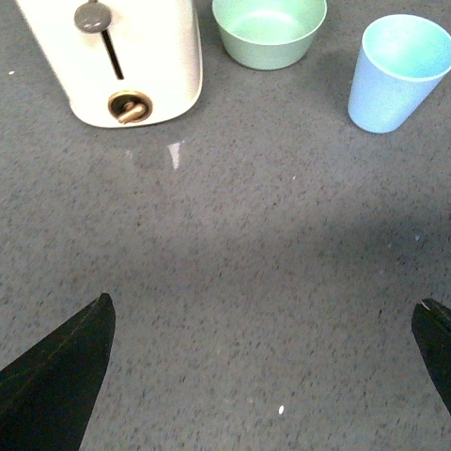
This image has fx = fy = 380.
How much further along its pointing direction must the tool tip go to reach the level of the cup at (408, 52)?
about 298 mm
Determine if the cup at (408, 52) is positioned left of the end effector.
nope
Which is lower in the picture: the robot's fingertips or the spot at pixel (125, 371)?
the spot at pixel (125, 371)
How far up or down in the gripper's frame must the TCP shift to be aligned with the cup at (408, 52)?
41 mm up
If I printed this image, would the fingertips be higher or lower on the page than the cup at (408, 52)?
lower
